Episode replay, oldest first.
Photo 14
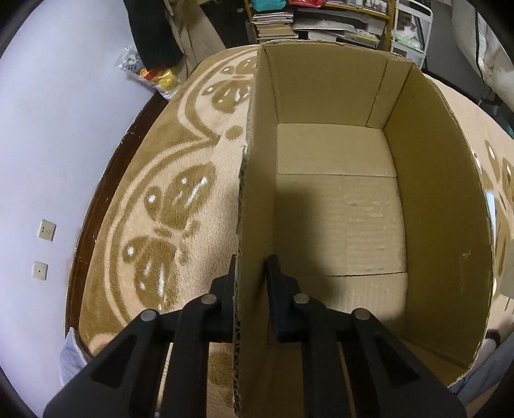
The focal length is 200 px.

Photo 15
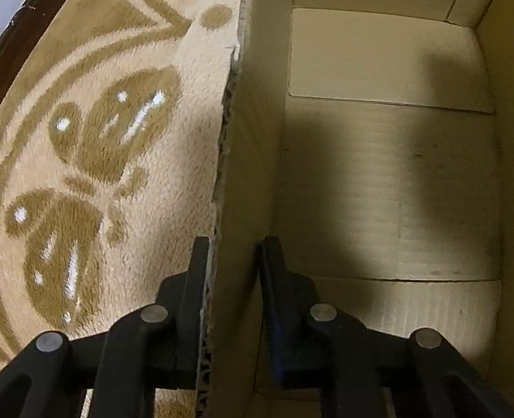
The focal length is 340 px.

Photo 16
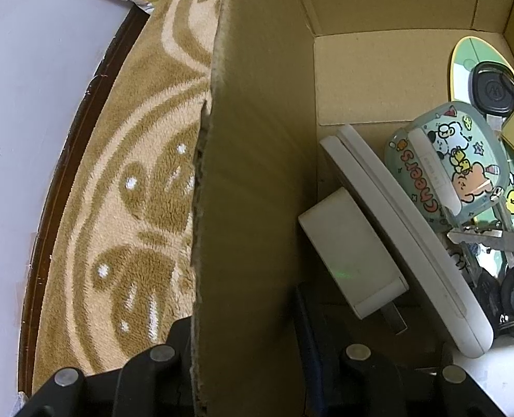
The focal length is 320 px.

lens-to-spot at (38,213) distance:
87.0cm.
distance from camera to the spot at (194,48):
26.0cm.
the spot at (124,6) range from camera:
93.0cm.
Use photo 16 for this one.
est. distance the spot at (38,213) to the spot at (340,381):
108.6cm.
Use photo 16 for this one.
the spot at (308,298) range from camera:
10.6cm.
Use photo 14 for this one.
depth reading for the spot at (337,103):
17.2cm.
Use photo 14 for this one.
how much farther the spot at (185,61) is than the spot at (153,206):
49.8cm.
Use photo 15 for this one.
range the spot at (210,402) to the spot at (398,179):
14.6cm.
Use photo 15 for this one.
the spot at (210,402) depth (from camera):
7.4cm.
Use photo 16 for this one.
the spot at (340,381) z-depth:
7.0cm.
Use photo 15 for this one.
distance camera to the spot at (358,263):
16.9cm.
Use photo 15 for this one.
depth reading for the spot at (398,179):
17.4cm.
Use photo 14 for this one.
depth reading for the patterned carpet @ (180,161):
25.3cm.
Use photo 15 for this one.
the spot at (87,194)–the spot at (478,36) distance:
28.9cm.
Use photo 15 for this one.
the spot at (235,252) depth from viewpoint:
9.3cm.
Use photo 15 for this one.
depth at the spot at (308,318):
8.1cm.
